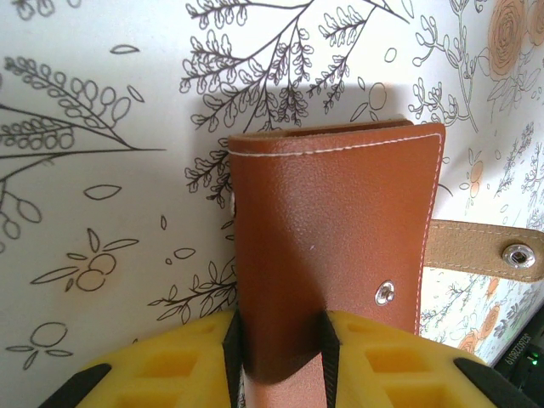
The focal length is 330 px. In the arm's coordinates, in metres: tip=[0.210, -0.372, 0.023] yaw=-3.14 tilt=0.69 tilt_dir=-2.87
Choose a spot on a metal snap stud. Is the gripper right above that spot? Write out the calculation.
Metal snap stud: at (387, 293)
Where the gripper would land: (281, 325)
Error right in the image ≈ 0.036 m
Error up in the image ≈ 0.001 m
Image right, in the arm's axes = (cos(yaw), sin(yaw)) = (cos(-3.14), sin(-3.14)) = (-1.000, -0.002)
Image up, in the arm's axes = (-sin(yaw), cos(yaw)) = (0.002, -1.000)
Move = error right · image right + error up · image up = 0.036 · (-1.000, -0.002) + 0.001 · (0.002, -1.000) = (-0.036, -0.001) m
Target = tip + move = (0.210, -0.372) + (-0.036, -0.001) = (0.174, -0.373) m
Distance to move = √((-0.036)² + (-0.001)²) = 0.036 m
Lined up (within 0.02 m)? 0.036 ≥ 0.02, so no
